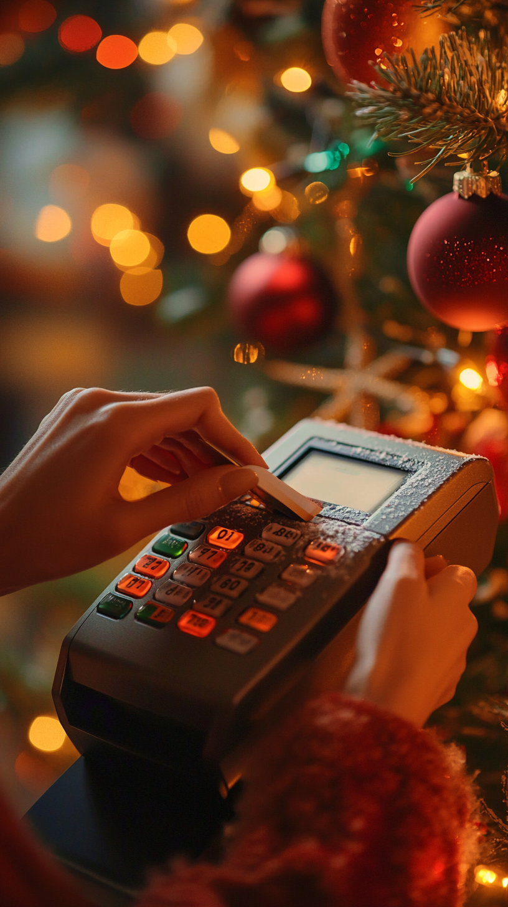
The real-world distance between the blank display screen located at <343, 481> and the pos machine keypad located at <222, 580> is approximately 78 mm.
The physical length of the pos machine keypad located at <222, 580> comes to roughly 93 mm.
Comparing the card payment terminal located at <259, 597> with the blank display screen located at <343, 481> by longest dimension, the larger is the card payment terminal.
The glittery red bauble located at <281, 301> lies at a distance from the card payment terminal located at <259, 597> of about 231 mm.
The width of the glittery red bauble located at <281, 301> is 63 mm.
